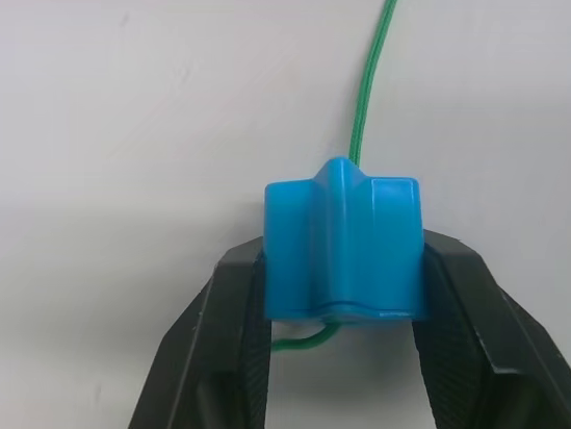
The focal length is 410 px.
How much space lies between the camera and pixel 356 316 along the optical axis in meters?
0.072

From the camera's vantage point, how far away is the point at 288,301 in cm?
7.9

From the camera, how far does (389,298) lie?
0.074 meters

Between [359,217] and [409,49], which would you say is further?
[409,49]

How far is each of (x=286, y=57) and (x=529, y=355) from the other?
0.099m

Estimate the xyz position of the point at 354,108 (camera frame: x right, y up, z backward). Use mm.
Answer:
(20, 30, -116)

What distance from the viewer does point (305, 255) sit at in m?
0.081

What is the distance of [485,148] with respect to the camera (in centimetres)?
10.9

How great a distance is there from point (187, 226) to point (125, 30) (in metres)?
0.071

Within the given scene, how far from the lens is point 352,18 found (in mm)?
122

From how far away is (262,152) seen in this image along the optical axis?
0.377 feet

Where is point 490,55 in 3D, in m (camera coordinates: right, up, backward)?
(0.059, 0.046, -0.114)

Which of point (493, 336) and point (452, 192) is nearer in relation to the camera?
point (493, 336)

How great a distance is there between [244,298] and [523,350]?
0.044 metres

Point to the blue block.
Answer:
(344, 242)

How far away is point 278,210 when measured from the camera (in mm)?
84

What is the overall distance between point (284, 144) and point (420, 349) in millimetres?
63

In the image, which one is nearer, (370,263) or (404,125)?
(370,263)
